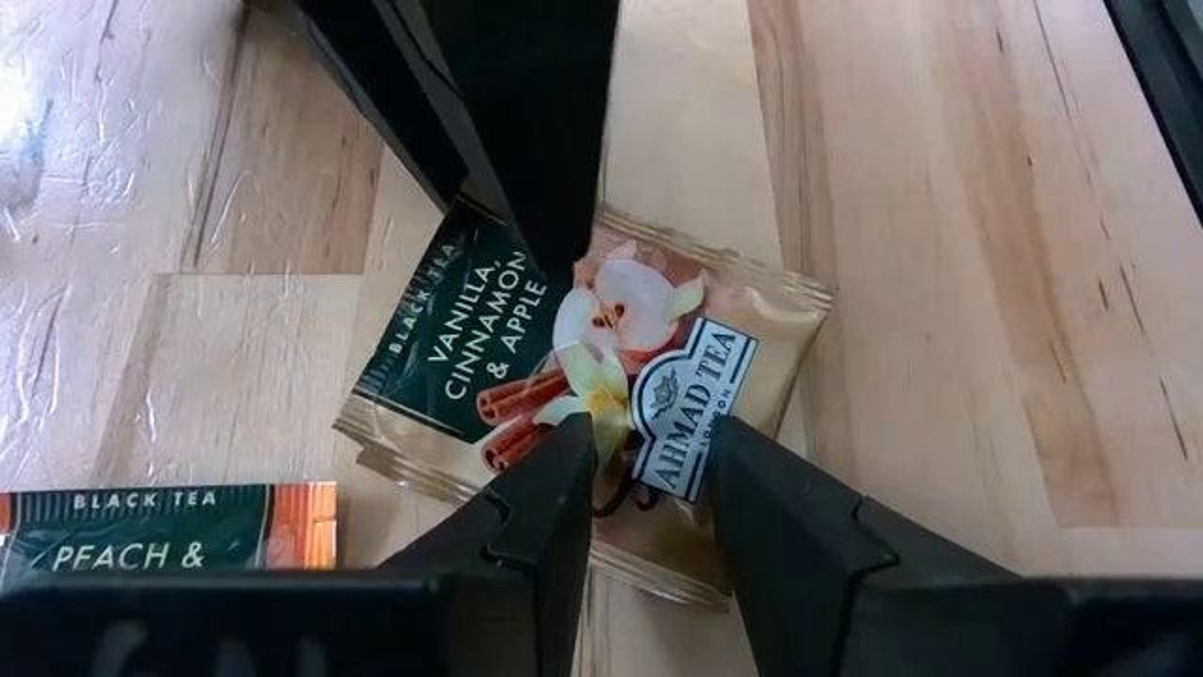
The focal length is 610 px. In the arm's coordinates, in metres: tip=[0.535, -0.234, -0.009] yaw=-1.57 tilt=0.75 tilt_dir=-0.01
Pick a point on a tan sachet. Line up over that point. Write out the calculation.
Tan sachet: pixel (658, 341)
Going straight down, the gripper lands at: (662, 449)
Error right in the image: about -0.001 m
Error up in the image: about 0.017 m
Image right, in the arm's axes = (cos(yaw), sin(yaw)) = (cos(-1.57), sin(-1.57)) = (0.001, -1.000)
Image up, in the arm's axes = (-sin(yaw), cos(yaw)) = (1.000, 0.001)
Move = error right * image right + error up * image up = -0.001 * (0.001, -1.000) + 0.017 * (1.000, 0.001) = (0.017, 0.001) m
New position = tip + move = (0.535, -0.234) + (0.017, 0.001) = (0.552, -0.233) m
Length of the move = sqrt(0.017^2 + 0.001^2) = 0.017 m
Lined up before the move (within 0.02 m)? 0.017 < 0.02, so yes
